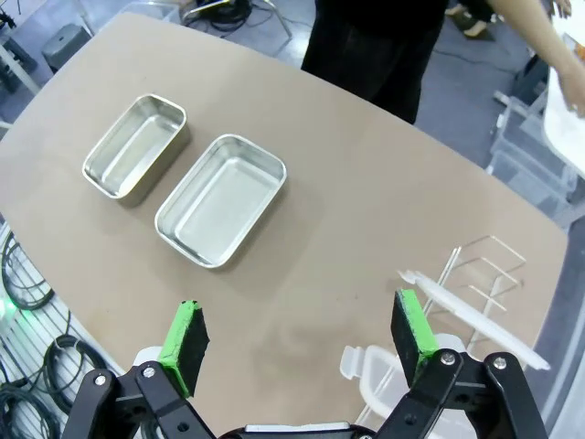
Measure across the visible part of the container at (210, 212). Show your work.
Actual size ≈ 12.5 cm
Opposite edges: (186, 174), (254, 223)
Apparent size = √((254 - 186)² + (223 - 174)²) = 84 px
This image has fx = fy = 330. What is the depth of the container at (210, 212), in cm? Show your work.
Depth = focal length × actual size / apparent size = 330 × 12.5 / 84 = 49.1 cm
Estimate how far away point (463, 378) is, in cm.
8.4
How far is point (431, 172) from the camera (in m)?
0.509
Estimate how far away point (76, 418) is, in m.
0.065
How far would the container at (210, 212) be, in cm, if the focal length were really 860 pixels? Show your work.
Depth = focal length × actual size / apparent size = 860 × 12.5 / 84 = 128.0 cm
